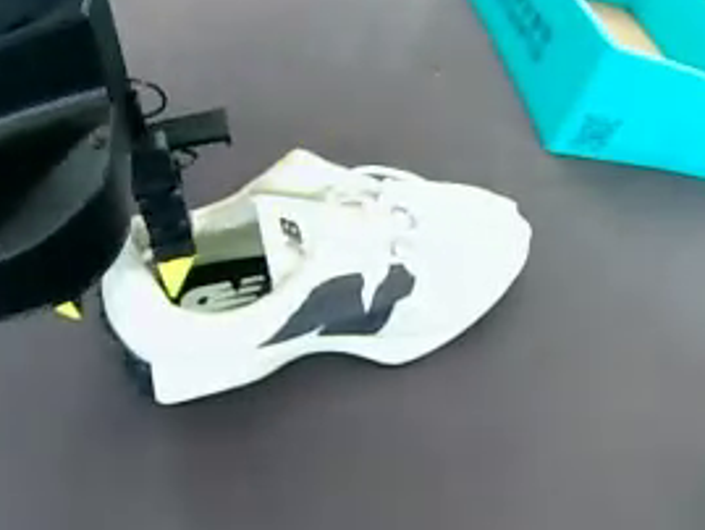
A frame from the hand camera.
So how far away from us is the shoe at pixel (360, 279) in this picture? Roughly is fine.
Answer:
0.31 metres
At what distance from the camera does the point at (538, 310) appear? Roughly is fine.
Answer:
0.41 metres
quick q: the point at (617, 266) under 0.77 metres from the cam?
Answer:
yes
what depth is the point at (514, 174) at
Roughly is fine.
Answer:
0.49 metres
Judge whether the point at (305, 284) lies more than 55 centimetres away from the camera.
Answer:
no
